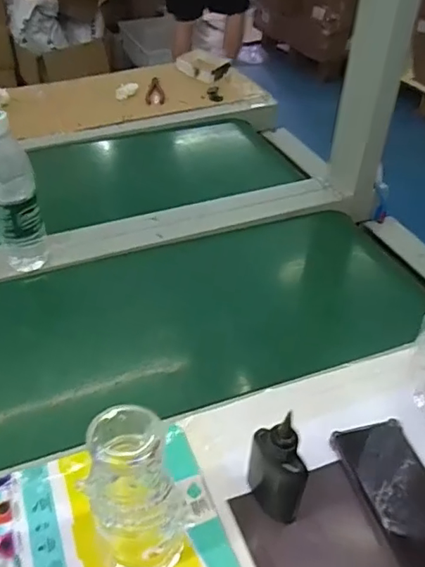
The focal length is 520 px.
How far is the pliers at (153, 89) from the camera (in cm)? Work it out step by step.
Edge pixels: (155, 77), (155, 104)
True size parallel to the image plane ~ 6.5 cm
Size in the image = 104 - 77 = 27 px
Distance = focal length * true size / size in the image = 520 * 6.5 / 27 = 125.2 cm
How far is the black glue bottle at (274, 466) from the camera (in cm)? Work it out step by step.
Edge pixels: (263, 428), (290, 523)
True size parallel to the image plane ~ 8.6 cm
Size in the image = sqrt((290 - 263)**2 + (523 - 428)**2) = 99 px
Distance = focal length * true size / size in the image = 520 * 8.6 / 99 = 45.2 cm
